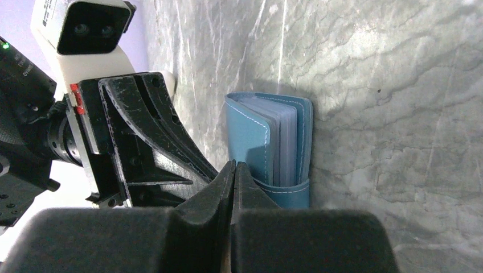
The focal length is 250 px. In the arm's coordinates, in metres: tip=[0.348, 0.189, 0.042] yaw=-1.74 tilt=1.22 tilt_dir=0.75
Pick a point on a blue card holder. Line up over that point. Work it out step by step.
Blue card holder: pixel (250, 128)
Going straight down, the gripper lands at: (280, 158)
Gap right in the image ≈ 0.005 m, ignoring height (the point only appears left of the landing spot because of the viewpoint)
Gap up in the image ≈ 0.024 m
Image right, in the arm's axes = (cos(yaw), sin(yaw)) = (cos(-1.74), sin(-1.74)) = (-0.168, -0.986)
Image up, in the arm's axes = (-sin(yaw), cos(yaw)) = (0.986, -0.168)
Move = gap right × image right + gap up × image up = 0.005 × (-0.168, -0.986) + 0.024 × (0.986, -0.168) = (0.023, -0.009) m
Goal = tip + move = (0.348, 0.189) + (0.023, -0.009) = (0.371, 0.180) m
Distance to move = √(0.023² + (-0.009)²) = 0.025 m
Already lined up (within 0.02 m)? 0.025 ≥ 0.02, so no
